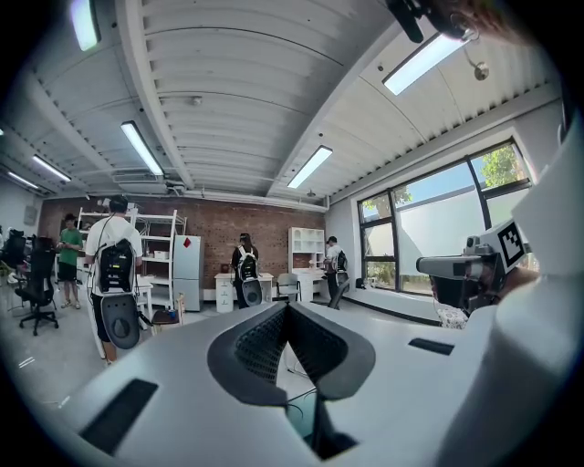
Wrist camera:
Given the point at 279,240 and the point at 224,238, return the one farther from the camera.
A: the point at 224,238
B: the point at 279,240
B: the point at 279,240
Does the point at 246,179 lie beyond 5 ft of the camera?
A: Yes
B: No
A: Yes
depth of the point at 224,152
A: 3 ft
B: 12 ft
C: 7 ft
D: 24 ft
C: 7 ft
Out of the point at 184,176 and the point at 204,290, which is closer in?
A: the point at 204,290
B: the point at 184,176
B: the point at 184,176
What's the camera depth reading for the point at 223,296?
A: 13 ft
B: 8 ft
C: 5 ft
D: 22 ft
B: 8 ft
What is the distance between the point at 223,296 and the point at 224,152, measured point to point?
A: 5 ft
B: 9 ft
B: 9 ft
